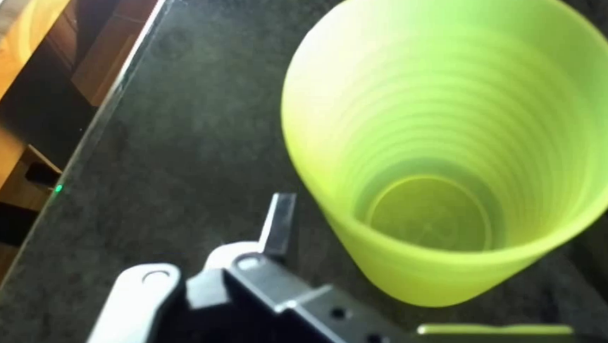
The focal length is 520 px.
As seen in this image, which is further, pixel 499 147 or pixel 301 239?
pixel 301 239

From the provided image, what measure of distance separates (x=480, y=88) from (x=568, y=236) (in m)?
0.07

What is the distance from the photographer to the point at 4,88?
43.5 cm

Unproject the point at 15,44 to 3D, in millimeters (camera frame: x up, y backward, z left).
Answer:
(104, -437, 235)

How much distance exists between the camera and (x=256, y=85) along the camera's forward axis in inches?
8.92

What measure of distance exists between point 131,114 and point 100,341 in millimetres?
149

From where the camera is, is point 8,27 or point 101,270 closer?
point 101,270

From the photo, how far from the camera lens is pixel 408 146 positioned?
7.14 inches

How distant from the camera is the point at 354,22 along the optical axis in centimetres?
12.9

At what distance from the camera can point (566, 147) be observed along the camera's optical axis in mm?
130

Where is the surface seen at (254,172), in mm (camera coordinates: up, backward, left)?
(0, -207, 19)

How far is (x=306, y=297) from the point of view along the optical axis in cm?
9.8

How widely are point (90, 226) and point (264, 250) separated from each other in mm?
107

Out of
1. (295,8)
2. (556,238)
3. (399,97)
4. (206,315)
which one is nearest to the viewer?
(556,238)

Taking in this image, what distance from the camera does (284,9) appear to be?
24.5 cm

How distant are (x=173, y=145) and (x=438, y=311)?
0.405ft

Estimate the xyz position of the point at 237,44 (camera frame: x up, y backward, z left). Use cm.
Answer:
(5.9, -23.9, 3.0)

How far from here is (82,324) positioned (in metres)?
0.19

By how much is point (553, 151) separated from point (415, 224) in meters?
0.06

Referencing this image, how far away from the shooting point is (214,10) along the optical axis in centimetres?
25.1

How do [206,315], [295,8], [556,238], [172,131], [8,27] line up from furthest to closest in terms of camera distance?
1. [8,27]
2. [295,8]
3. [172,131]
4. [206,315]
5. [556,238]

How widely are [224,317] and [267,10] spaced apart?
17.0 cm

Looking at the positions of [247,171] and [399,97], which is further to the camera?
[247,171]
